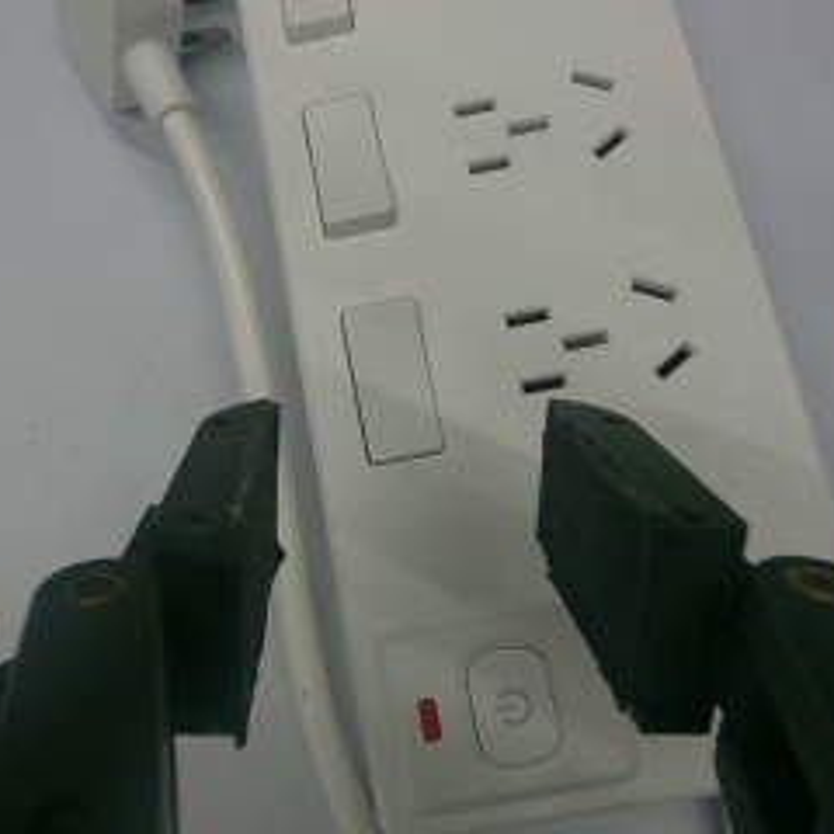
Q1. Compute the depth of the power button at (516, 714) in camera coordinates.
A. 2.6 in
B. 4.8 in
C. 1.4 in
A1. B.

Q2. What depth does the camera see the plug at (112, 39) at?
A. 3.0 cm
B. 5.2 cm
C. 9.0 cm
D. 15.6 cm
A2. D.

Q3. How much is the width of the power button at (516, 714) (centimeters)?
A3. 1.3 cm

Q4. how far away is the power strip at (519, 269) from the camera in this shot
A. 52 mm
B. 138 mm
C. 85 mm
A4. B.

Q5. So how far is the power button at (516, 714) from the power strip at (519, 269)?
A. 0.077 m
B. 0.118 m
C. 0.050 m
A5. A.

